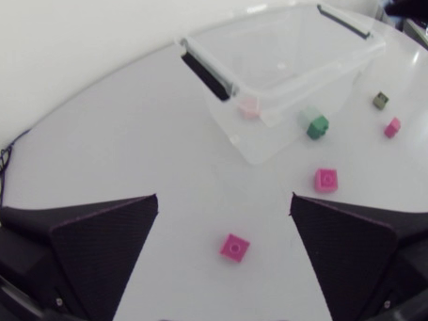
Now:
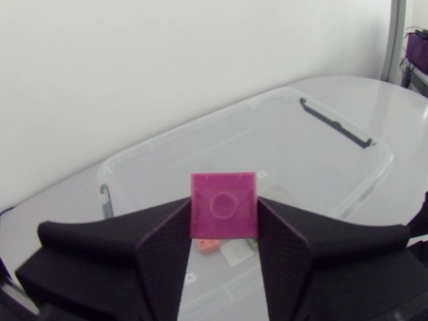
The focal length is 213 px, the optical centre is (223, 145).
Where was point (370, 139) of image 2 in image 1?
[369, 32]
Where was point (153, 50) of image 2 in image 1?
out of view
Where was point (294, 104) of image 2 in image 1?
[313, 8]
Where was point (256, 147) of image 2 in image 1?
[282, 37]
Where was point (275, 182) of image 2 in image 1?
[293, 71]
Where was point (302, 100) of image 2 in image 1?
[318, 5]
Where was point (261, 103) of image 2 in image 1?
[289, 3]
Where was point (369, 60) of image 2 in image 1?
[364, 3]
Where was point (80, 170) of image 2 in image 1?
[106, 77]
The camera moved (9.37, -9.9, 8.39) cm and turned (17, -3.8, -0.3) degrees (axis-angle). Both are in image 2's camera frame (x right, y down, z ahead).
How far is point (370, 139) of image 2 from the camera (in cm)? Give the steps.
Match in image 1: (369, 32)
Lens distortion: too large to triangulate
Depth by eye ≈ 20.3 cm
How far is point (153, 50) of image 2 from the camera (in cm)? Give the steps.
Match in image 1: out of view, so can't triangulate
Depth by eye ≈ 43.7 cm
